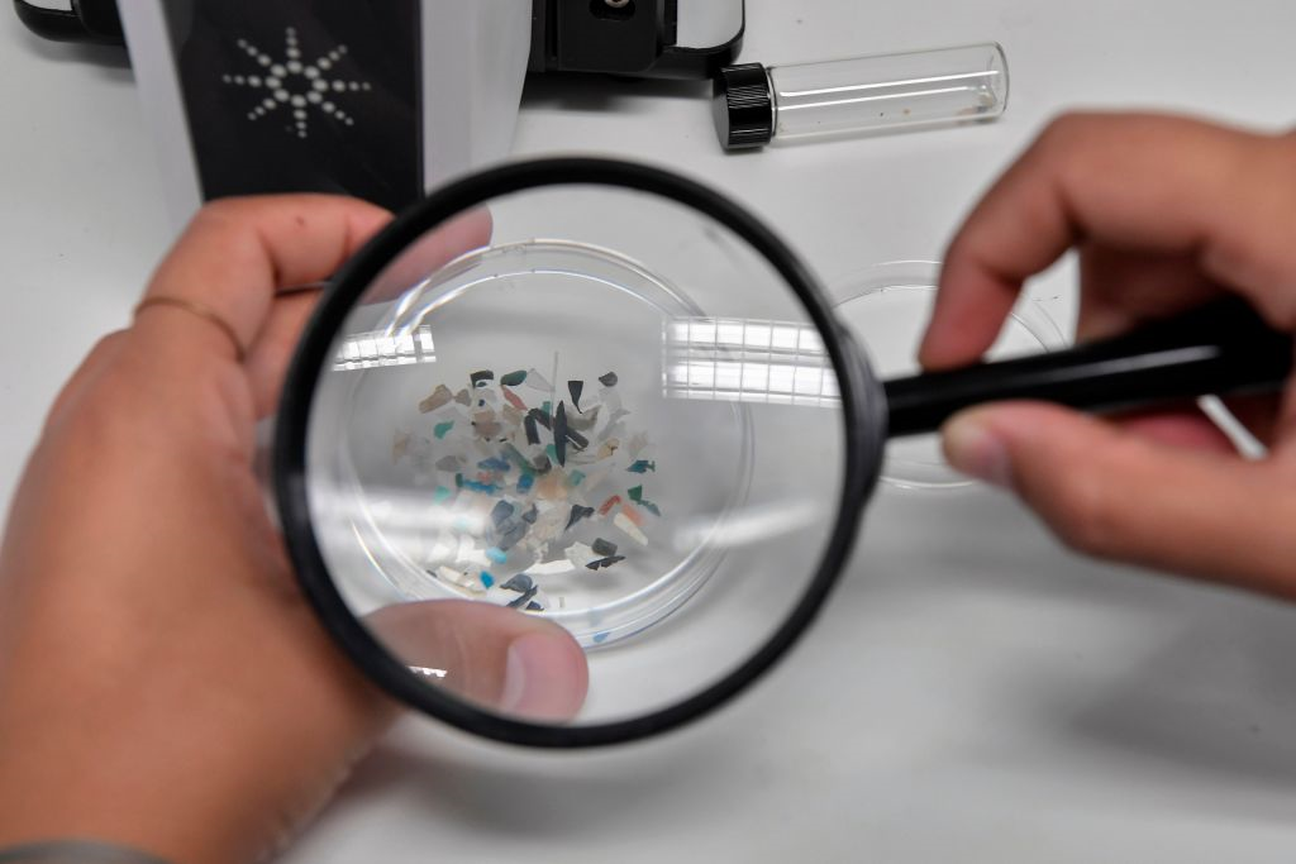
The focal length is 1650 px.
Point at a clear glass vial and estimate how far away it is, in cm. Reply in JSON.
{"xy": [859, 95], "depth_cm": 38.2}
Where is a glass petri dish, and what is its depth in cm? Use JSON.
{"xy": [460, 473], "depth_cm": 33.6}
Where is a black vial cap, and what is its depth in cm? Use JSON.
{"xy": [743, 106], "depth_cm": 36.6}
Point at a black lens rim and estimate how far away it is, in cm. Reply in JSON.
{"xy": [319, 356], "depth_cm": 28.2}
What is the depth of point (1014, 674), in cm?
32.7
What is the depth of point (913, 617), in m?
0.331
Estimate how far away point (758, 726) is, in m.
0.321
